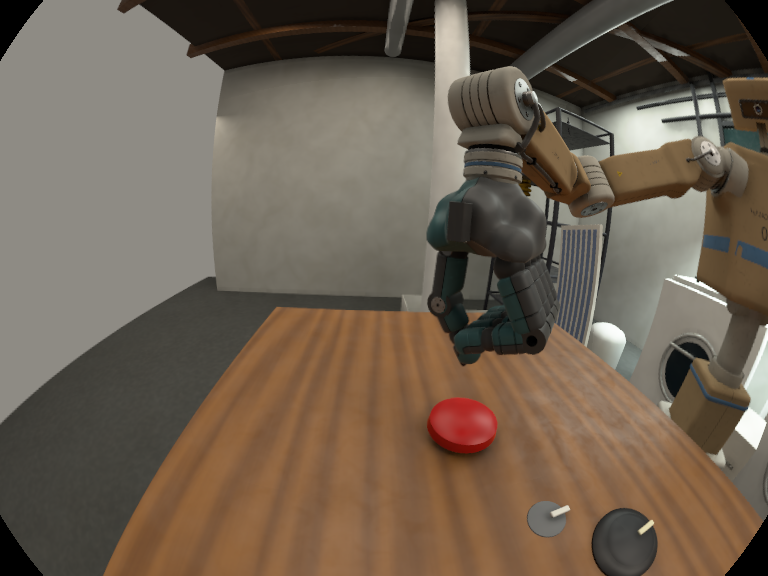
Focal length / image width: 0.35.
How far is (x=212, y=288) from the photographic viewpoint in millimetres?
3247

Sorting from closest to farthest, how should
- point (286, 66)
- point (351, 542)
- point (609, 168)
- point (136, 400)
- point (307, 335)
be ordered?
point (351, 542) < point (609, 168) < point (307, 335) < point (136, 400) < point (286, 66)

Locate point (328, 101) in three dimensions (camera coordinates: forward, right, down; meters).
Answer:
(2.573, -0.649, -2.180)

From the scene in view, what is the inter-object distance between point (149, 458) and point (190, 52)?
3.638 meters

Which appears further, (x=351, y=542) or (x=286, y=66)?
(x=286, y=66)

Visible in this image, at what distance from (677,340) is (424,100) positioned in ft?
10.844

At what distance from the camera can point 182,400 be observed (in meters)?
1.237

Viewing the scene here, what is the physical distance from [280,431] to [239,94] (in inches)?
148.71

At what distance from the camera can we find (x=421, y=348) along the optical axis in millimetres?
538

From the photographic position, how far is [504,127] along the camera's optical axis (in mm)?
194

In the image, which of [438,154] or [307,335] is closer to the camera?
[307,335]

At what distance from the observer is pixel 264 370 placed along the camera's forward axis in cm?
42.3

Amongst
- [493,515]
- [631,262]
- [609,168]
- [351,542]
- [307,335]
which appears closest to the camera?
[351,542]

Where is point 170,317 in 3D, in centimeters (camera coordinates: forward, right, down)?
(226.2, -231.5, 32.0)

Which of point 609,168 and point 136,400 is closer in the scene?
point 609,168

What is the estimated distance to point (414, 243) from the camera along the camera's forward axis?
3151mm

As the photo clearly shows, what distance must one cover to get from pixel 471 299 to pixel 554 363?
9.967ft

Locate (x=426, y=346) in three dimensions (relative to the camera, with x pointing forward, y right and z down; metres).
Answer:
(0.546, 0.089, 0.122)

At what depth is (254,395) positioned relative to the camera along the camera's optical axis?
0.358 metres

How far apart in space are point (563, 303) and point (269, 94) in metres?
3.708

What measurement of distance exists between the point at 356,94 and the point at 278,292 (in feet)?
8.596

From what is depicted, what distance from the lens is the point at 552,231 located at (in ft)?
5.425

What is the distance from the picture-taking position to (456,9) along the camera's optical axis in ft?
3.914
